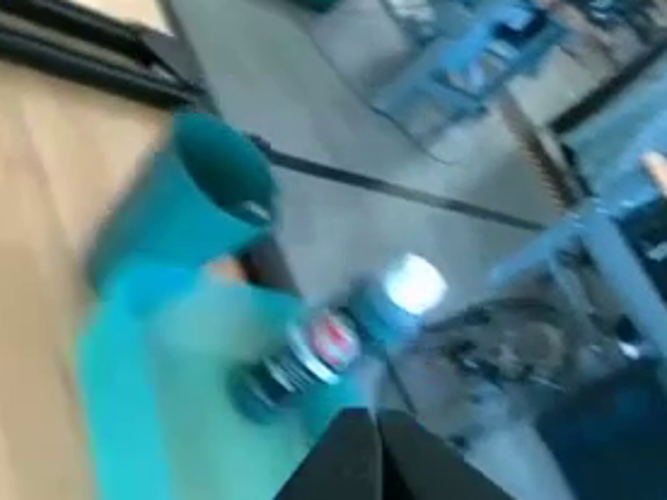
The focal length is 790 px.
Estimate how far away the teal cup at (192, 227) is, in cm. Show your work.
Physical size ≈ 6.8 cm
Edges: (134, 188), (230, 253)
Size in pixels = √((230 − 134)² + (253 − 188)²) = 116 px
Distance from the camera = focal length × physical size ÷ size in pixels = 790 × 6.8 ÷ 116 = 46.3 cm
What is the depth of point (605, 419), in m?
2.755
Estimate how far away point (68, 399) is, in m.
0.455
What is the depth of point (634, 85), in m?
5.041
